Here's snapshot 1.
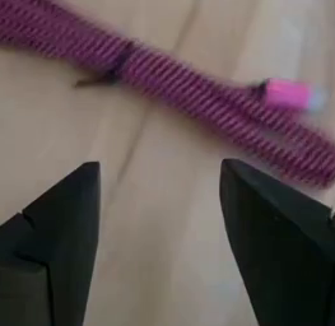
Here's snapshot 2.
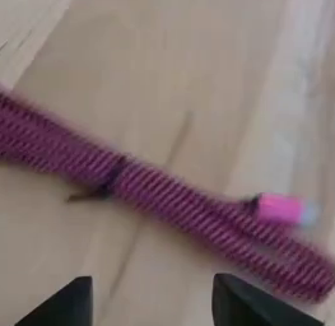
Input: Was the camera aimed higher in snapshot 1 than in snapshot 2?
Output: no
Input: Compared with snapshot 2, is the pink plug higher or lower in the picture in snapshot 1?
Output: higher
